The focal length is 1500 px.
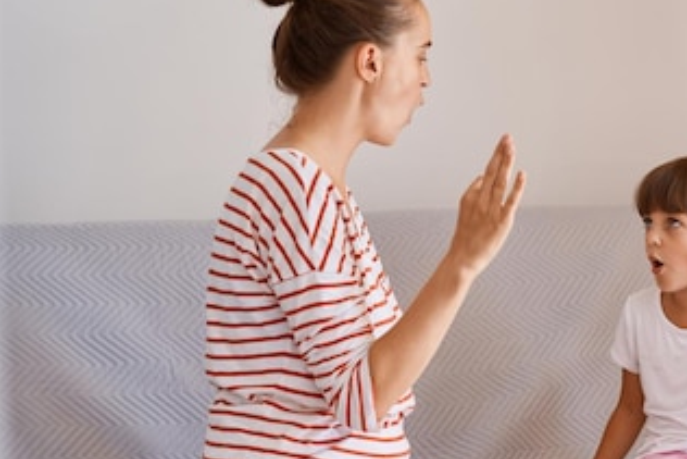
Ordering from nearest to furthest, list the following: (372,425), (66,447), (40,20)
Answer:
(372,425) → (66,447) → (40,20)

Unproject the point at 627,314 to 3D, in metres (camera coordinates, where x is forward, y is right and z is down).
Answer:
(2.16, 0.41, 0.12)

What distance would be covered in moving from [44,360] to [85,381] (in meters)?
0.07

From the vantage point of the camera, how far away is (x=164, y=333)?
229cm

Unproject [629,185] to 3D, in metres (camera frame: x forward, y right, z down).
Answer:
(2.99, 0.58, -0.09)

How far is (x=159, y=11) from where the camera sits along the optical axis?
2709 mm

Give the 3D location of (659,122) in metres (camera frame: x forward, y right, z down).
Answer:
(3.01, 0.64, -0.22)

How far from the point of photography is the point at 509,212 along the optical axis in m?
1.56

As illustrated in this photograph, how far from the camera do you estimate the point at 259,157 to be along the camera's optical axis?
1.75m

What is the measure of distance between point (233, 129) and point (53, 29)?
1.18ft

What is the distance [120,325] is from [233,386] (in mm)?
582

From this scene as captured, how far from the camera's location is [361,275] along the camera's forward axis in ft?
5.71

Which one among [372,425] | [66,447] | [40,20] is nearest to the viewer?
[372,425]

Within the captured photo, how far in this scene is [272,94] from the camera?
2.75 metres

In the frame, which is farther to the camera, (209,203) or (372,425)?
(209,203)

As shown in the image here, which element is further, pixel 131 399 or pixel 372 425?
pixel 131 399

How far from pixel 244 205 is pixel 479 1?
1303mm

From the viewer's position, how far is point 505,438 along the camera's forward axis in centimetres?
236

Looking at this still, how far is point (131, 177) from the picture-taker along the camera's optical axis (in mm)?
2702

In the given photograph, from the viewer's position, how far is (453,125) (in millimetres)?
2888

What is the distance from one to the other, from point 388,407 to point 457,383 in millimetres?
794

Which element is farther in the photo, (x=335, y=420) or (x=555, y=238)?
(x=555, y=238)

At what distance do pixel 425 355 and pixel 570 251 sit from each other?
995 mm
